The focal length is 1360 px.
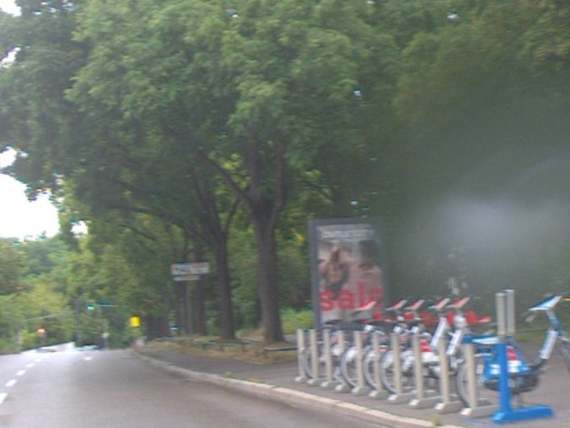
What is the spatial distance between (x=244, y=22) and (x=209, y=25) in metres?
0.63

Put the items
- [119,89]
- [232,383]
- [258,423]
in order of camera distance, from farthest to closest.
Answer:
[119,89] > [232,383] > [258,423]

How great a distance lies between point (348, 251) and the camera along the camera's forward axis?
25.1m

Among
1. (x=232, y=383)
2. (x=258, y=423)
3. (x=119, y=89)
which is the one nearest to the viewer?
(x=258, y=423)

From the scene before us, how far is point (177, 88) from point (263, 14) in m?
2.06

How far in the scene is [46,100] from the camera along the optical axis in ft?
104

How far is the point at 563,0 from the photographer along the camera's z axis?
23075mm

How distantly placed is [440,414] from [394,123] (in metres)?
13.3

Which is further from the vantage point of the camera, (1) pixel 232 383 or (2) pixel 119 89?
(2) pixel 119 89

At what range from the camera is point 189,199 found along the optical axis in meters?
41.0

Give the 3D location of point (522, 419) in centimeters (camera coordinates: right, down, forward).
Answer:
(230, 190, 1304)

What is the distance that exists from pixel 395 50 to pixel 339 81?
2.27 meters

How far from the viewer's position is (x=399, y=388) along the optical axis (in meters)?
16.5

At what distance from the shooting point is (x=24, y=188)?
46944mm

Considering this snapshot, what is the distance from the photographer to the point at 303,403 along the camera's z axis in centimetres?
1841

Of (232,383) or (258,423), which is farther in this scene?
(232,383)

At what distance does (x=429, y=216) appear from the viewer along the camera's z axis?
1498 inches

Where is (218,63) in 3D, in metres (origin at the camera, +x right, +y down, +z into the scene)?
(-1.21, -2.61, 25.15)

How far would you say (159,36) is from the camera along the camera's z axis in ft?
84.6

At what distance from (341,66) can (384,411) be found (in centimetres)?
1023

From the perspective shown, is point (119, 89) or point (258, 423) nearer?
point (258, 423)

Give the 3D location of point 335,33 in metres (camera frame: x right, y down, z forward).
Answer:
(1.02, -3.45, 27.52)

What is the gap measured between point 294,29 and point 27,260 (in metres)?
52.7
